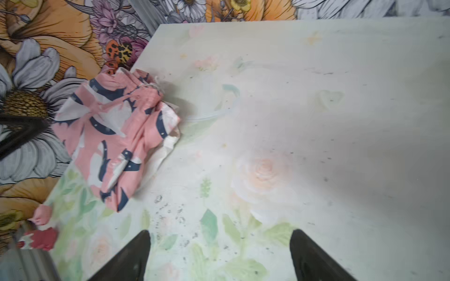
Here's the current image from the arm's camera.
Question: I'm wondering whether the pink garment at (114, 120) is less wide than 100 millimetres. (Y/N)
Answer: N

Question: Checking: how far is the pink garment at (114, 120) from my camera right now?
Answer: 12.6 inches

